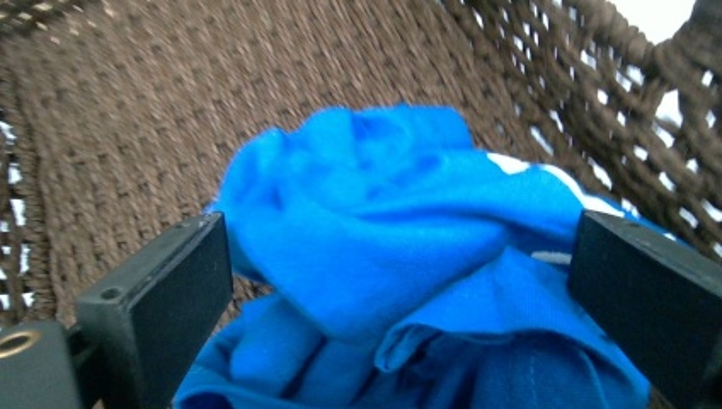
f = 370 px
Tell me which of point (41, 200) and point (474, 222) sits nearer to the lens.
Answer: point (474, 222)
Point (193, 41) or the crumpled blue cloth at pixel (401, 256), farther from camera?
Answer: point (193, 41)
Give the depth of point (31, 275) relative to the camera.
Answer: 17.2 cm
Depth check: which is nearer the camera, point (693, 164) or point (528, 184)?
Answer: point (528, 184)
I need the actual distance from point (193, 41) to point (693, 164), not the on-screen one.
Answer: 23.8 cm
Quick one: depth of point (598, 159)?
Answer: 15.7 cm
